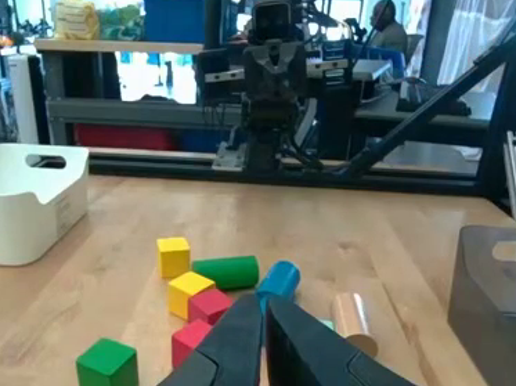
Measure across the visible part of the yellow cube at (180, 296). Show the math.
True size: about 4.0 cm
Opposite edges: (169, 310), (198, 275)
Apparent size = sqrt((198 - 169)^2 + (310 - 275)^2) = 45 px
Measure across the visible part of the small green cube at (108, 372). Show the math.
True size: about 3.9 cm
Opposite edges: (78, 372), (137, 372)
Apparent size = 137 - 78 = 59 px
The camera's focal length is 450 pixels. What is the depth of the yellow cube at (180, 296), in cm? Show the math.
Distance = focal length * true size / apparent size = 450 * 4.0 / 45 = 40.0 cm
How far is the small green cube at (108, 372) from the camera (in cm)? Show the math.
Distance = focal length * true size / apparent size = 450 * 3.9 / 59 = 29.7 cm
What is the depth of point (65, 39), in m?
2.37
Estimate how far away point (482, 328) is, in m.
0.33
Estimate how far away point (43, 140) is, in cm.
274.1
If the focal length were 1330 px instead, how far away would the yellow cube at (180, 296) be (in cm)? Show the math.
Distance = focal length * true size / apparent size = 1330 * 4.0 / 45 = 118.2 cm
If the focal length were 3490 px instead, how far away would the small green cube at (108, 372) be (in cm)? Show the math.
Distance = focal length * true size / apparent size = 3490 * 3.9 / 59 = 230.7 cm
